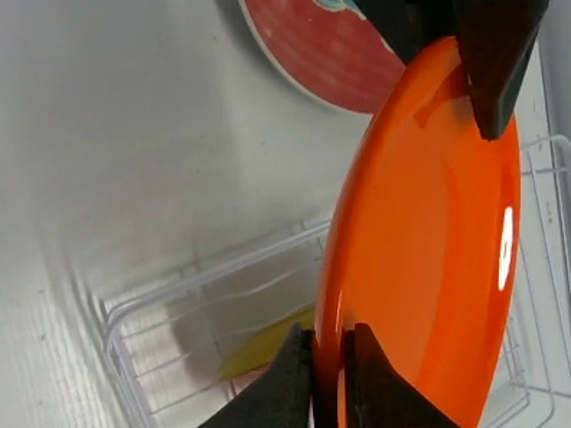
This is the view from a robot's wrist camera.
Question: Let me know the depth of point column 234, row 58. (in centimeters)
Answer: 45.4cm

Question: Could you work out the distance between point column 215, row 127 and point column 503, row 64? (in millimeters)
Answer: 325mm

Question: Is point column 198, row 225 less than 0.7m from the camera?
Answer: yes

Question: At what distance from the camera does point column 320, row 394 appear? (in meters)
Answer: 0.118m

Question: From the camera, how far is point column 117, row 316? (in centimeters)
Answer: 41.4cm

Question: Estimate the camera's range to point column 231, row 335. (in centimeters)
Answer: 45.8cm

